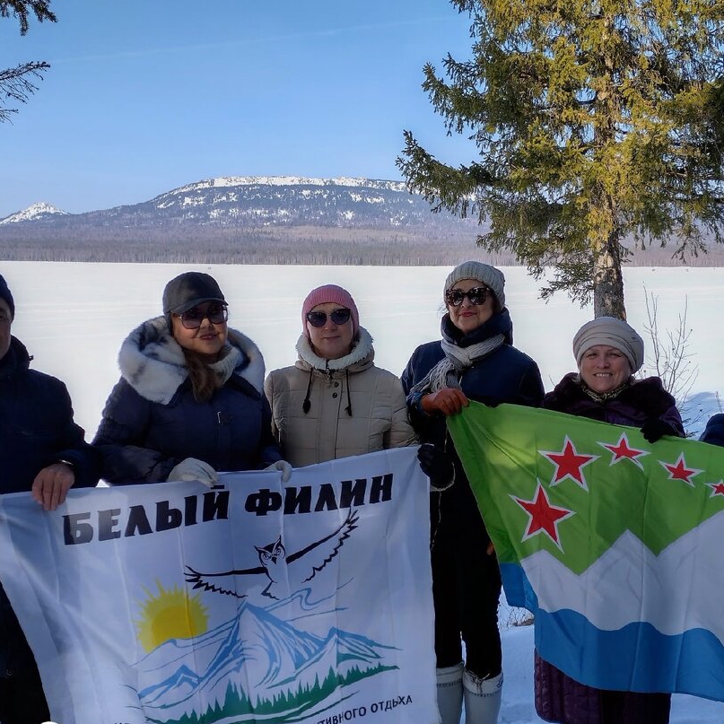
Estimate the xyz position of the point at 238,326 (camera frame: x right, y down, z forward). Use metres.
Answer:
(-4.86, -1.39, 29.08)

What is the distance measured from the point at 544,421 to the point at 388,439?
0.69 metres

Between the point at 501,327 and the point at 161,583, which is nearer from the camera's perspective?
the point at 161,583

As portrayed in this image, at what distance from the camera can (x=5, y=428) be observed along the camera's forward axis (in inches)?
106

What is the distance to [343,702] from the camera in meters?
3.11

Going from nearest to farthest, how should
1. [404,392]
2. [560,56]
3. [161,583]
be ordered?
1. [161,583]
2. [404,392]
3. [560,56]

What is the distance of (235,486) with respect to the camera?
2947 mm

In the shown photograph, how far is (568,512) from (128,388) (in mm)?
1899

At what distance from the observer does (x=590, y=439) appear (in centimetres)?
308

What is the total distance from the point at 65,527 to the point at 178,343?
0.82 meters

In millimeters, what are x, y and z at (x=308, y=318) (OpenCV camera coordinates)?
(-232, -184, 3189)

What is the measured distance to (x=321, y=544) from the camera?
10.2ft

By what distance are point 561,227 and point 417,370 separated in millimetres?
7429

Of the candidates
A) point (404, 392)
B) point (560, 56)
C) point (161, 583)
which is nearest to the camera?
point (161, 583)

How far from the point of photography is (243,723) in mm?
2910

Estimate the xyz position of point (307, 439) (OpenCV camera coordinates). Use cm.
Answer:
(-24, 35, 327)

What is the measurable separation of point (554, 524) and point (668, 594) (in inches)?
21.0

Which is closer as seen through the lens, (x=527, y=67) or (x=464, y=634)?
(x=464, y=634)

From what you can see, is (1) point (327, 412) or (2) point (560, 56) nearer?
(1) point (327, 412)

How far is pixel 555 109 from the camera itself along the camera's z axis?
10075 millimetres

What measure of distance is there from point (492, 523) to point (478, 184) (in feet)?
26.5

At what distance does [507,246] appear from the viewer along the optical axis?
36.0ft

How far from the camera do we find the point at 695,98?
9151mm
